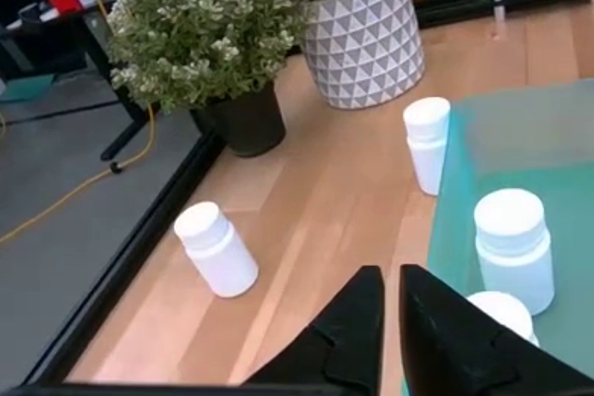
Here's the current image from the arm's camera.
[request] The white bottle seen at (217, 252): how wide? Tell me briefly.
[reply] My estimate is 3.9 centimetres.
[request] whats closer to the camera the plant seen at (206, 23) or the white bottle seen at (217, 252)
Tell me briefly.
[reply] I'd say the white bottle.
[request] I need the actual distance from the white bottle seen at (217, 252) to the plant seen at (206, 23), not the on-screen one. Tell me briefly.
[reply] Straight line: 20.1 centimetres.
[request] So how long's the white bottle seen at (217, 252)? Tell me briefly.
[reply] About 8.0 centimetres, I think.
